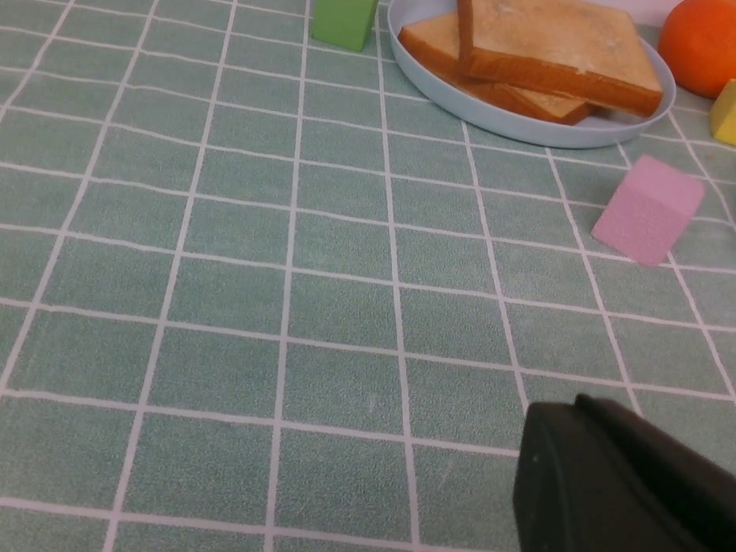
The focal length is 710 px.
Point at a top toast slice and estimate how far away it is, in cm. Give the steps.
Location: (550, 43)
Endpoints: (460, 22), (652, 65)
Size in the image = sqrt((652 - 460)**2 + (65 - 22)**2) = 197 px
Physical size ~ 11.3 cm
Distance = focal length * physical size / size in the image = 710 * 11.3 / 197 = 40.7 cm
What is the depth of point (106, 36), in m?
0.408
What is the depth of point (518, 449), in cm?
25.3
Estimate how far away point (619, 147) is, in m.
0.414
